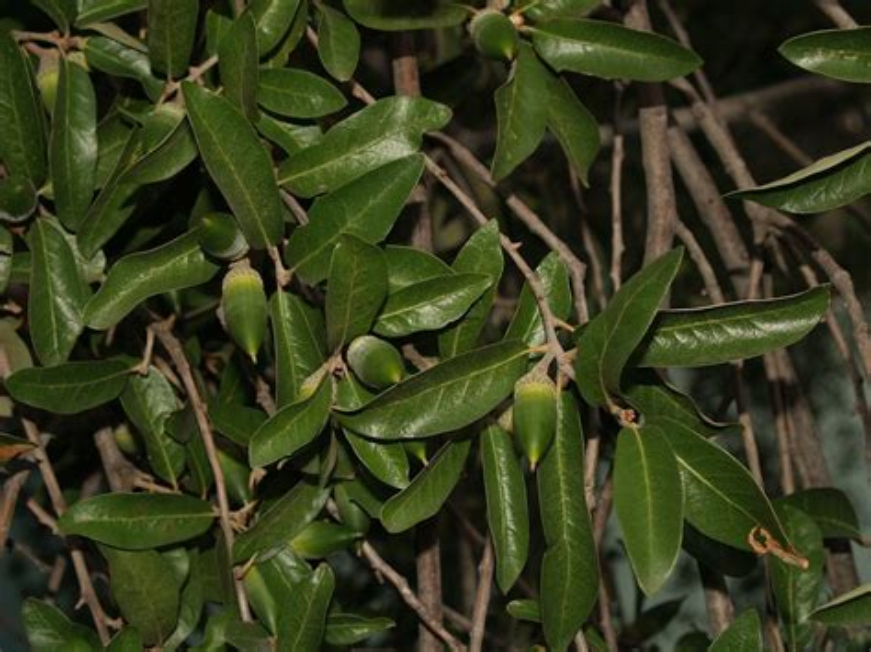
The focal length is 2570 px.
How wide do my fingers need to spread to hold the green acorn seen at x=245, y=307 (cm)?
Answer: 0.9 centimeters.
Which of these is bigger in the real scene: the thin branch seen at x=210, y=447 or the glossy green leaf seen at x=730, y=331?
A. the glossy green leaf B. the thin branch
Answer: B.
Give an estimate of the overall length of the green acorn seen at x=245, y=307.
A. 2.1 centimeters B. 0.3 centimeters C. 0.5 centimeters D. 1.1 centimeters
Answer: A.
Quick one: depth of the green acorn seen at x=245, y=307?
A. 116.7 centimeters B. 54.9 centimeters C. 25.9 centimeters D. 247.8 centimeters
Answer: B.
